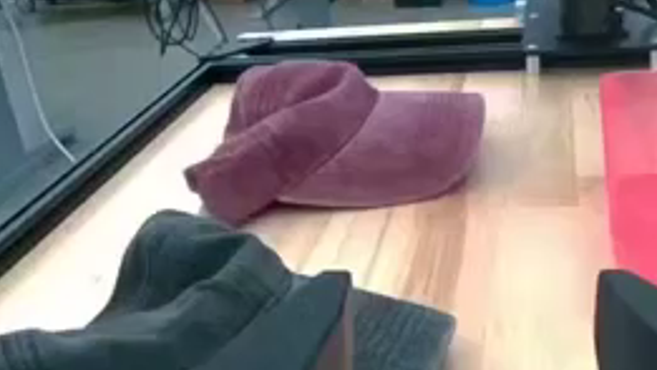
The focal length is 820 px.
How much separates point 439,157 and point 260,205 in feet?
0.390

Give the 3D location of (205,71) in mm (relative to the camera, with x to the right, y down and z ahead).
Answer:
(-115, -108, 790)

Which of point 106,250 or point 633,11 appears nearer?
point 106,250

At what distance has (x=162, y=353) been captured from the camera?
0.319m

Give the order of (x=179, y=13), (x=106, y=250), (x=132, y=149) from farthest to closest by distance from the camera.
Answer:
(x=179, y=13)
(x=132, y=149)
(x=106, y=250)

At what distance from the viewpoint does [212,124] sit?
700mm

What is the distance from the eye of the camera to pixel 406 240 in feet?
1.582

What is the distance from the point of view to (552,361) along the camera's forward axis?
36.2cm

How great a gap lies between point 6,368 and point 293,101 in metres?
0.298

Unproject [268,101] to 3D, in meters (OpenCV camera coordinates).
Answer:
(-0.040, -0.057, 0.565)

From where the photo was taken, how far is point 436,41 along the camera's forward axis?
2.554ft

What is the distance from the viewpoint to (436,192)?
52.5 cm

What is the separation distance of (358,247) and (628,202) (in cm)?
17.6

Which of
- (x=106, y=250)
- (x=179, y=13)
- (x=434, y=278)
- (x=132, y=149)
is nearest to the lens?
(x=434, y=278)

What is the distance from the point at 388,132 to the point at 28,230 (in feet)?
0.800

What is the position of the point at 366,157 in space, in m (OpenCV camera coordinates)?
(0.026, -0.018, 0.529)

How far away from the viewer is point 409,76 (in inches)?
29.22

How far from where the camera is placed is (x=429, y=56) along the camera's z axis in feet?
2.450

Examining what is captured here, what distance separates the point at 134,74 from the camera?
3.160 m

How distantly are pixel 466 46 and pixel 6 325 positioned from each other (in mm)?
473

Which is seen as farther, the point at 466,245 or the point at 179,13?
the point at 179,13

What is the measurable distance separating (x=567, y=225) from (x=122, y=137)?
36.7 centimetres

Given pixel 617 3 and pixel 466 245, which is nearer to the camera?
pixel 466 245
